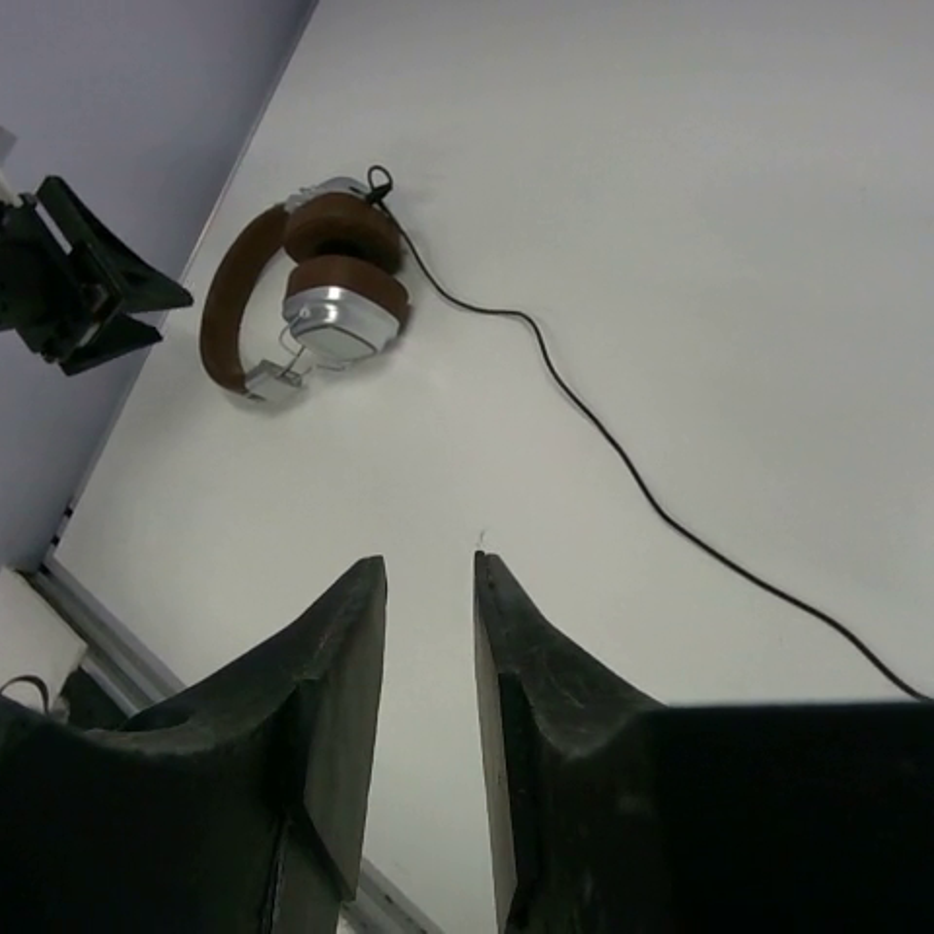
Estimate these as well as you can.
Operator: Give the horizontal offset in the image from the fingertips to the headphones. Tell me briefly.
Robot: 6.1 centimetres left or so.
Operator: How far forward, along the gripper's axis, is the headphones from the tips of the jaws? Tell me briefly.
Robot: 30.7 centimetres along the approach axis.
